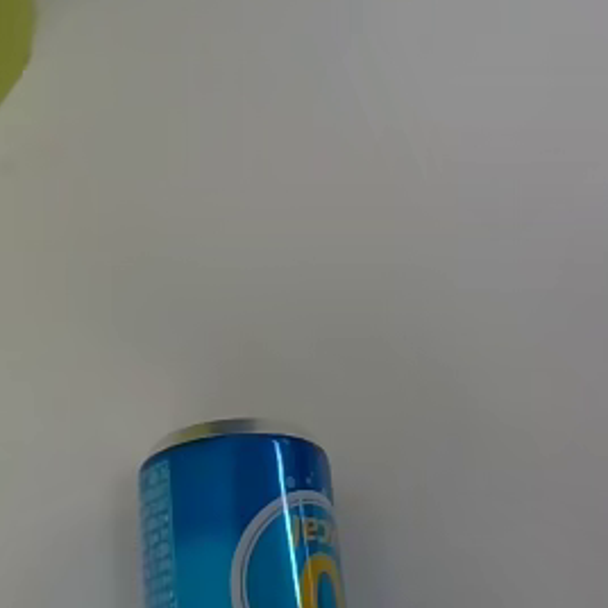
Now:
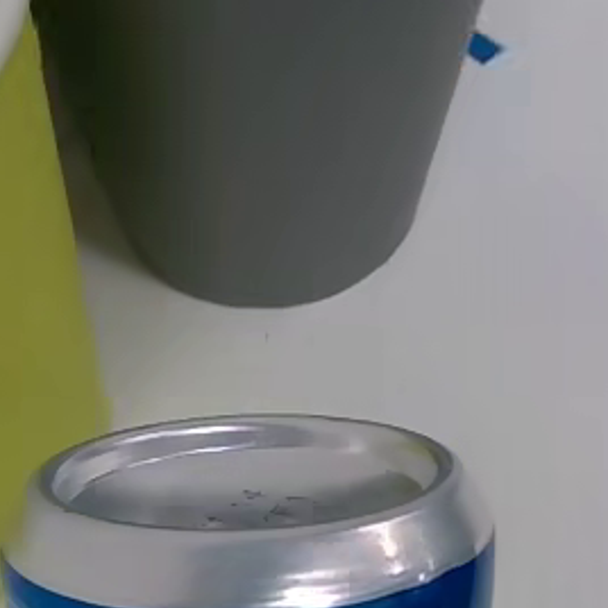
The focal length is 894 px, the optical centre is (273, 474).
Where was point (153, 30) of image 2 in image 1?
out of view
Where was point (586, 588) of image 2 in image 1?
[584, 169]
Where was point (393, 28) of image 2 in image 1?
out of view
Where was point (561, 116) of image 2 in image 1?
out of view
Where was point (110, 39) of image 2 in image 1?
out of view
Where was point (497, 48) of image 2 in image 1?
out of view
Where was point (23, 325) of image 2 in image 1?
out of view
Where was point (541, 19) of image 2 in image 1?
out of view
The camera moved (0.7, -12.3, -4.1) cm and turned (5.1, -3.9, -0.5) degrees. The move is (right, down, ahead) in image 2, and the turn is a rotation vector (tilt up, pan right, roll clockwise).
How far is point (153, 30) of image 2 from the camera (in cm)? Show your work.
Match in image 1: out of view, so can't triangulate
Depth ≈ 27.0 cm
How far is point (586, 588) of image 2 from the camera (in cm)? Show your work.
Match in image 1: (584, 169)
Lens distortion: small
Corrected for the turn = (584, 169) rotated by (-5.1, 3.9, 0.5) degrees = (647, 252)
Shift in y = 252 − 588 = -336 px
Pixels from centre = 252 − 474 = -222 px
Depth = (focal length × move down − pixels from centre × move ahead) ÷ shift = (894 × (-12.3) − (-222) × (-4.1)) ÷ (-336) = (-10996.2 − 910.2) ÷ (-336) = -11906.4 ÷ (-336) = 35.4 cm
